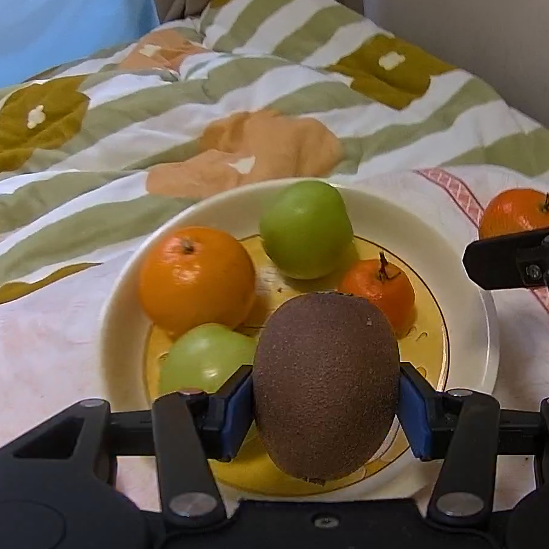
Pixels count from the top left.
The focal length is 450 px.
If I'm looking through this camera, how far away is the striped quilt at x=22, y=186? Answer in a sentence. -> I'd say 60.2 centimetres.
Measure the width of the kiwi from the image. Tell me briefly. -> 4.3 centimetres or so.
